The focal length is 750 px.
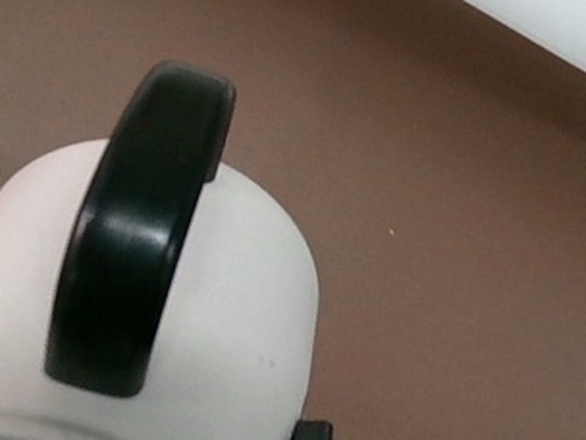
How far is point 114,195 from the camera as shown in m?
0.108

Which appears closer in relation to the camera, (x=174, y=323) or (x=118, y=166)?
(x=118, y=166)

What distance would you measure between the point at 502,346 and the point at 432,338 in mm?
60

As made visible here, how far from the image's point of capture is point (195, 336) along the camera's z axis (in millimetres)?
136

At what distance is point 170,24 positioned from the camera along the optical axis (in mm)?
507

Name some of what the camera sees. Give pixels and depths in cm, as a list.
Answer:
- cup (33,388): 12.1 cm

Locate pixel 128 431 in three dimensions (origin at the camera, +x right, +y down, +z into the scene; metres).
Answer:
(-0.026, 0.033, 0.120)

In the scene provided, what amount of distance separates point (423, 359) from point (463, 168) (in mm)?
147

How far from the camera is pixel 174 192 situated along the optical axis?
0.111m

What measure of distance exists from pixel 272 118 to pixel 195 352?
15.81 inches

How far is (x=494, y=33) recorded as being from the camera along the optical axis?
22.94 inches

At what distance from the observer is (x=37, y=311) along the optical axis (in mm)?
130

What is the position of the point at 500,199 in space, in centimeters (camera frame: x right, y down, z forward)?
(16.2, -1.6, 57.5)

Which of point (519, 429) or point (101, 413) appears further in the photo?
point (519, 429)

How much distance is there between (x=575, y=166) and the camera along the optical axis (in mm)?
598

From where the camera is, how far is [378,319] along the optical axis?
53.9 cm

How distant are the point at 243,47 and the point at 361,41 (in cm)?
9.0
